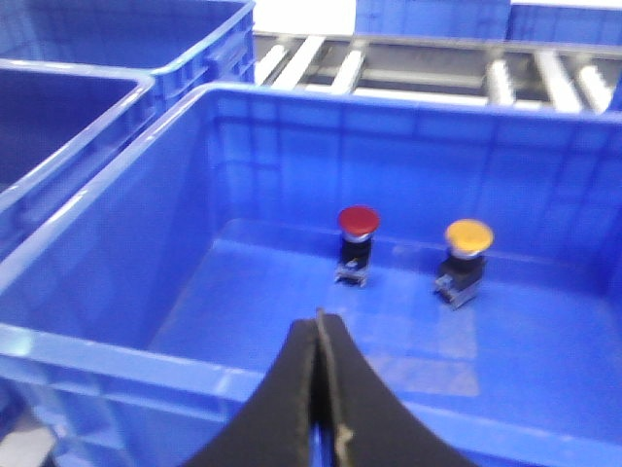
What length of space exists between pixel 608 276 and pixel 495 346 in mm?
139

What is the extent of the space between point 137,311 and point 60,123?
26.9cm

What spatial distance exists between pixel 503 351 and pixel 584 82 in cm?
73.2

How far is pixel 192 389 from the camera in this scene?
207 mm

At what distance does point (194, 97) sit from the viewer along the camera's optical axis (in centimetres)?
45.1

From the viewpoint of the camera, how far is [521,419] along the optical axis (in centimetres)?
37.0

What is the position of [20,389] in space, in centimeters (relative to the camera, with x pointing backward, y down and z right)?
(-26.3, 9.1, -15.7)

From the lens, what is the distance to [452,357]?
16.39 inches

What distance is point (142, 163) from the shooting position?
37.1 centimetres

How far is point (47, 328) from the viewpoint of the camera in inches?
11.36

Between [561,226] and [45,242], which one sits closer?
[45,242]

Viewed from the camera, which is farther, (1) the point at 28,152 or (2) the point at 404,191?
(1) the point at 28,152

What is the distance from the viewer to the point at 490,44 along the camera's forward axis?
3.452 feet

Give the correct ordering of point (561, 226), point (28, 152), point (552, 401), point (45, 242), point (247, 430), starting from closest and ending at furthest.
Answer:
point (247, 430) < point (45, 242) < point (552, 401) < point (561, 226) < point (28, 152)

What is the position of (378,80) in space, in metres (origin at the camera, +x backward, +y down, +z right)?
(-1.063, -0.315, 0.156)

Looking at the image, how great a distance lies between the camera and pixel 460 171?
46.2 cm

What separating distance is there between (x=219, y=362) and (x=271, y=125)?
230 millimetres

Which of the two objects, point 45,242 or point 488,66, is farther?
point 488,66

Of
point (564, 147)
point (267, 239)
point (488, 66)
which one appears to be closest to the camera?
point (564, 147)

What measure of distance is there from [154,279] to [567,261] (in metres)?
0.406

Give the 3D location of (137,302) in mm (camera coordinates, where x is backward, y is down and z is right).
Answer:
(-389, 64, -138)

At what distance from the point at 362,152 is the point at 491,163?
0.394 feet

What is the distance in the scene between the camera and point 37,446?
33.6 centimetres
